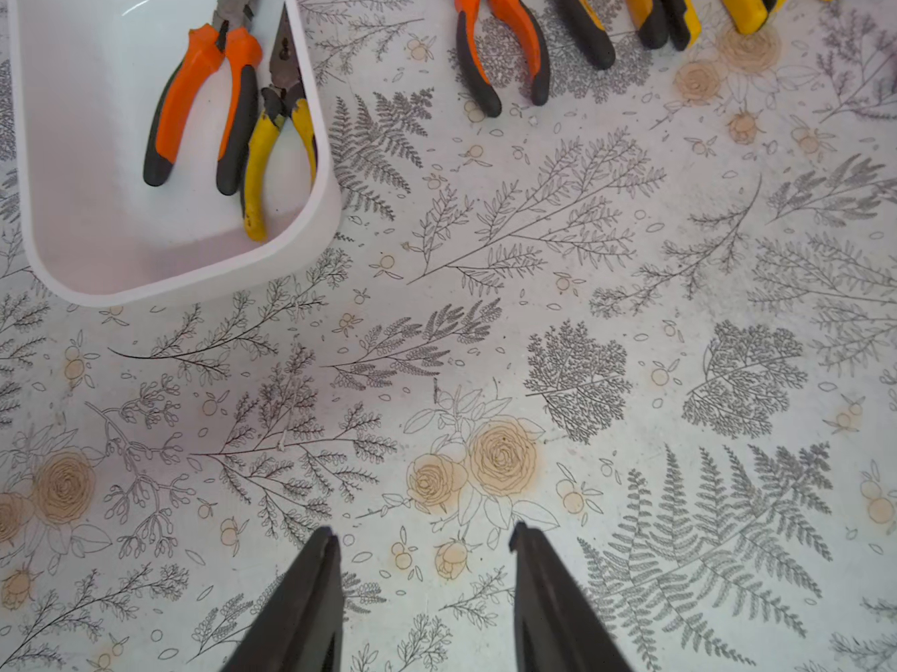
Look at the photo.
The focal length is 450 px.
Q1. How far off are the gripper fingertips from the yellow-and-black-handled long-nose pliers at pixel <283, 97> in m? Roughly is fine.
A1. 0.27 m

